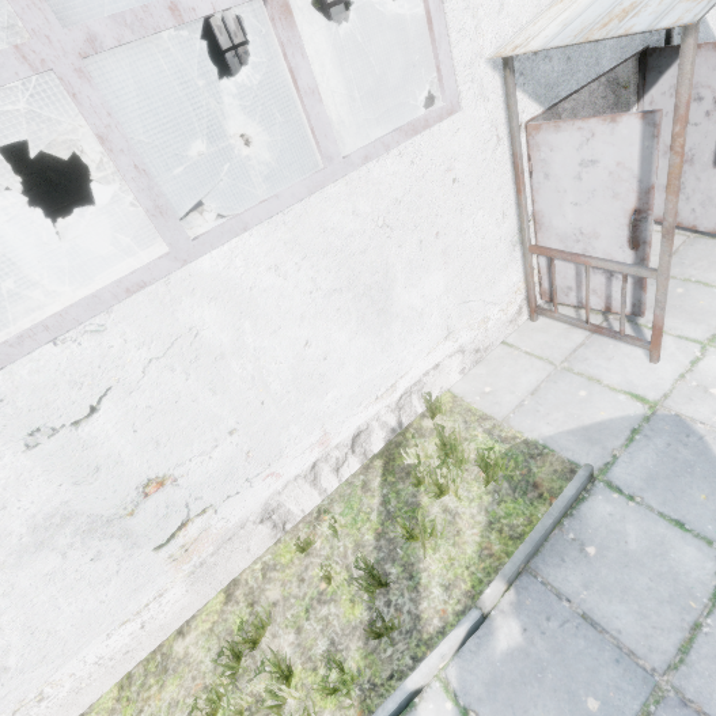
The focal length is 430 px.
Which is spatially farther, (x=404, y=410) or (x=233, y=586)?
(x=404, y=410)

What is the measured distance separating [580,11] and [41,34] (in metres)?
3.75

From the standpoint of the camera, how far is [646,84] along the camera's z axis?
511cm

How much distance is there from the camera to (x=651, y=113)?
3.46 metres

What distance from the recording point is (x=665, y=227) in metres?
3.45

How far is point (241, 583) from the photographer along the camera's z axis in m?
4.11

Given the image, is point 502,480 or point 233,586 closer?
point 502,480

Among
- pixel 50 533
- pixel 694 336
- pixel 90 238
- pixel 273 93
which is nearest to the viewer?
pixel 50 533

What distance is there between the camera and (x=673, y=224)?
134 inches

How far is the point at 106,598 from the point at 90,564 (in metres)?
0.38

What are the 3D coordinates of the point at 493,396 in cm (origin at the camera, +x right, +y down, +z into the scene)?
(150, 41, 474)

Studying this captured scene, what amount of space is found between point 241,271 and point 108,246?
562 inches

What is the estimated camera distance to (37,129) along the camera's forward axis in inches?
621

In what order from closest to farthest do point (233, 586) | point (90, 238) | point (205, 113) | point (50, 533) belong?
point (50, 533)
point (233, 586)
point (205, 113)
point (90, 238)

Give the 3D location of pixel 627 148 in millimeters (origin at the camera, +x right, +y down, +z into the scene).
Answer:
(2427, -1889, 3750)

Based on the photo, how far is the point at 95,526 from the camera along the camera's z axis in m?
3.20

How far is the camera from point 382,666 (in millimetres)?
3241

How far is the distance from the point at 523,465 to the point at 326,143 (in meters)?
3.24

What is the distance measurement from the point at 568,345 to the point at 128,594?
4.86 metres

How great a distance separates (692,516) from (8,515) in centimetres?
473

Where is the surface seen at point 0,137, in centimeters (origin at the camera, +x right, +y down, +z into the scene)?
(-1245, -772, 1533)

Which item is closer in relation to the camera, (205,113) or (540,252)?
(540,252)

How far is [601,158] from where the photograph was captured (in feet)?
12.9
